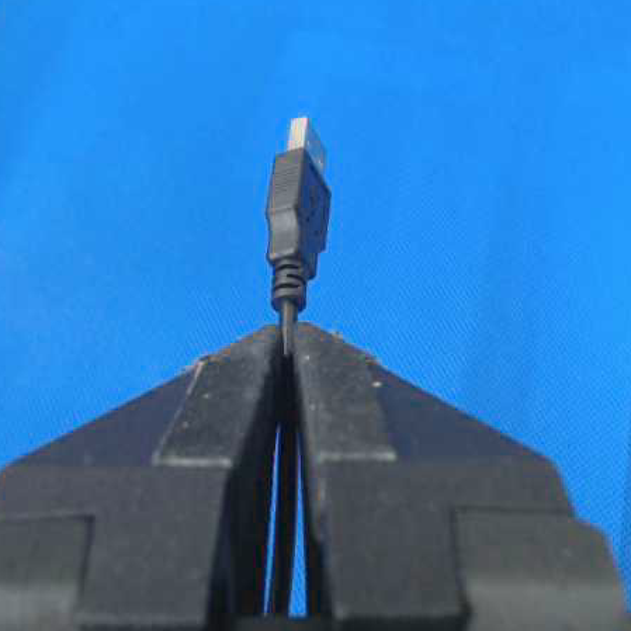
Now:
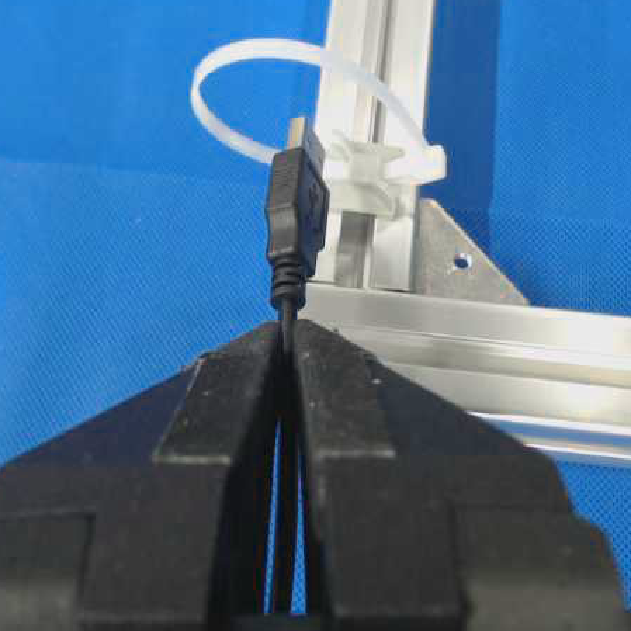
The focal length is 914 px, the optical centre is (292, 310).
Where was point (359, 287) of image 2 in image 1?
out of view
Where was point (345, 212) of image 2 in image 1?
out of view
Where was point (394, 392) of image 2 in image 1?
on the gripper
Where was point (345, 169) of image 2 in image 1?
out of view
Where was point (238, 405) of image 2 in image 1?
on the gripper
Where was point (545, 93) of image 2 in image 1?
out of view
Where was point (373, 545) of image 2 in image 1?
on the gripper
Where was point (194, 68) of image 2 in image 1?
out of view
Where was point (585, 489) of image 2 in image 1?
out of view
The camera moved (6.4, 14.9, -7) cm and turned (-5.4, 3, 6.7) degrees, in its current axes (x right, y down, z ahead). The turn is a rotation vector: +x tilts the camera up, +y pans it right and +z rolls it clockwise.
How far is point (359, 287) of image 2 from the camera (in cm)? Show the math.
Match in image 1: out of view, so can't triangulate
Estimated depth ~ 22.3 cm
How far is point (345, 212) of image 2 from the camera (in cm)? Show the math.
Match in image 1: out of view, so can't triangulate
Estimated depth ~ 22.9 cm
